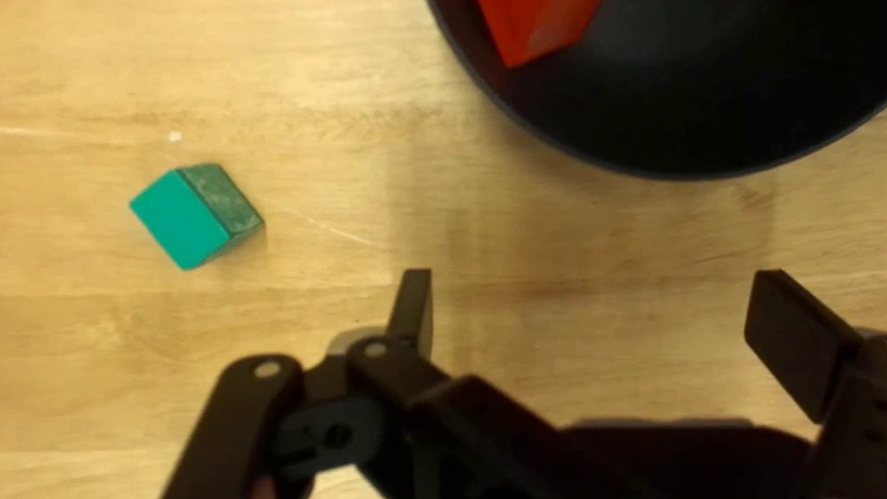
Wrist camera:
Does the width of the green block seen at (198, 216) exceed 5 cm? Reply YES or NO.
NO
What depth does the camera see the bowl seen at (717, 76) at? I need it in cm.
That's 21.9 cm.
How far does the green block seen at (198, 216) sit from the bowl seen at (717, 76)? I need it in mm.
Approximately 200 mm.
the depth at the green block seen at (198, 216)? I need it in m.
0.217 m.
